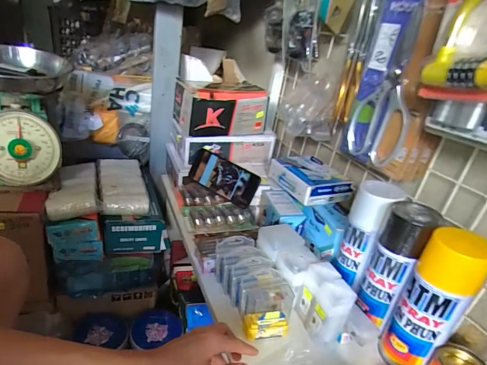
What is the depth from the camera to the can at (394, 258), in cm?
47.5
